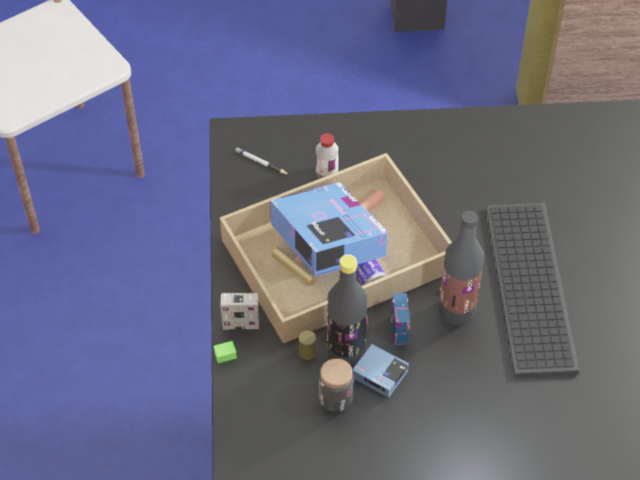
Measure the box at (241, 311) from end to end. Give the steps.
Actual size ~ 7.4 cm
Endpoints: (221, 311), (258, 311)
Size in the image = 258 - 221 = 37 px
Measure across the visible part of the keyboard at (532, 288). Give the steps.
Actual size ~ 13.0 cm
Endpoints: (500, 294), (561, 284)
Size in the image = sqrt((561 - 500)**2 + (294 - 284)**2) = 62 px
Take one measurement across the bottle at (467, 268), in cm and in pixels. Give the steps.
Actual size ~ 7.2 cm
Endpoints: (444, 265), (481, 270)
Size in the image = sqrt((481 - 444)**2 + (270 - 265)**2) = 37 px
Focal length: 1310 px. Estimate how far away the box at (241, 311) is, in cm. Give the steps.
Distance = focal length * actual size / size in the image = 1310 * 7.4 / 37 = 262.0 cm
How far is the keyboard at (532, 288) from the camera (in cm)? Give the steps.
Distance = focal length * actual size / size in the image = 1310 * 13.0 / 62 = 274.7 cm
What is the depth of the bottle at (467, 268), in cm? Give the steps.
Distance = focal length * actual size / size in the image = 1310 * 7.2 / 37 = 254.9 cm
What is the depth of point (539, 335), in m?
2.63
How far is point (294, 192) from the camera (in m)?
2.80
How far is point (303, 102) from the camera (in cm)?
435.9
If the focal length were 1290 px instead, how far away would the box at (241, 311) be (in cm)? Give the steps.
Distance = focal length * actual size / size in the image = 1290 * 7.4 / 37 = 258.0 cm
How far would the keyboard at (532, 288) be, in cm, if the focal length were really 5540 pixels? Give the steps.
Distance = focal length * actual size / size in the image = 5540 * 13.0 / 62 = 1161.6 cm
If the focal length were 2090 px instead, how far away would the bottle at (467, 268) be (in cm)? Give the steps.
Distance = focal length * actual size / size in the image = 2090 * 7.2 / 37 = 406.7 cm
